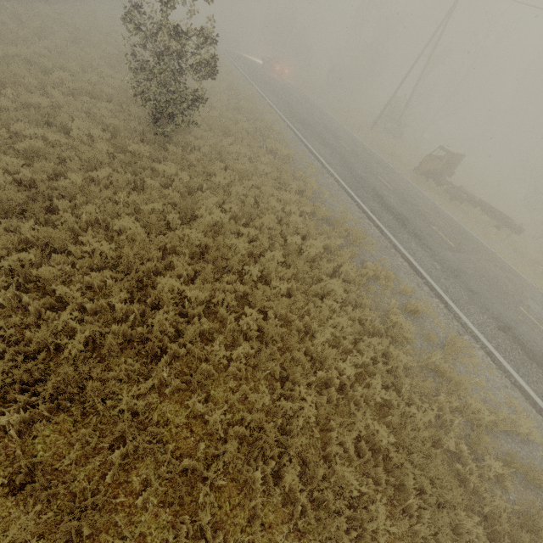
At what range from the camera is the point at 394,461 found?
16.0ft

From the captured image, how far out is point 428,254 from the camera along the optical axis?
11.4 meters

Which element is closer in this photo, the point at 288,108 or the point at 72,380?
the point at 72,380

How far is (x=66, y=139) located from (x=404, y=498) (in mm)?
12413

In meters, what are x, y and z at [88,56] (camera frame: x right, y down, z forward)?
(-9.92, -11.67, 14.73)

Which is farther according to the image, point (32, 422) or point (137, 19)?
point (137, 19)

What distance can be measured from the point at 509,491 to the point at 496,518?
0.88 m

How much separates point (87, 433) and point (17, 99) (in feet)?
40.7

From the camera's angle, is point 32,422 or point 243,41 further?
point 243,41

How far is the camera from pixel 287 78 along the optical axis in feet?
114

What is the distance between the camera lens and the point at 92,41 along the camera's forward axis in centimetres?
1670

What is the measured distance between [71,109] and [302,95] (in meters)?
24.4

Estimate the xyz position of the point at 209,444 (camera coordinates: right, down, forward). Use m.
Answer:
(-1.02, 2.87, 4.51)

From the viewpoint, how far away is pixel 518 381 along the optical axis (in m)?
7.66

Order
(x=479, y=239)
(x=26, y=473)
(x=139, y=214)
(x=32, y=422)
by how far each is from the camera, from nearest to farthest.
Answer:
(x=26, y=473) < (x=32, y=422) < (x=139, y=214) < (x=479, y=239)

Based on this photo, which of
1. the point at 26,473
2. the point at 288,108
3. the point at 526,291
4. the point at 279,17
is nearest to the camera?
the point at 26,473

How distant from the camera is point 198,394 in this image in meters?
4.98

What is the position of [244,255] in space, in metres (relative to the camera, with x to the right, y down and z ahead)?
(-0.77, -0.45, 7.84)

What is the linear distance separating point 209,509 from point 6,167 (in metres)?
9.08

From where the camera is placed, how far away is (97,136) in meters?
9.25

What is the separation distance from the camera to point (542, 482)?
547cm
